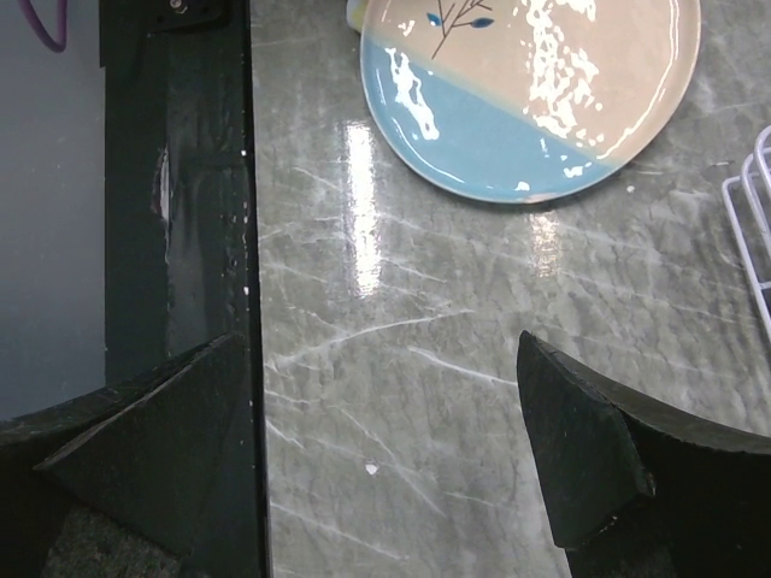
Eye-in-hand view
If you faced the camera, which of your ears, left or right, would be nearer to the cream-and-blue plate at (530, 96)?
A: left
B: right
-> A: left
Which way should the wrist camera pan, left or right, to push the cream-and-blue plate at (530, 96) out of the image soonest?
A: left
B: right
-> A: left
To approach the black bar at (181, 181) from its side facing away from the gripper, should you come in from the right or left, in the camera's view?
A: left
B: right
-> A: left
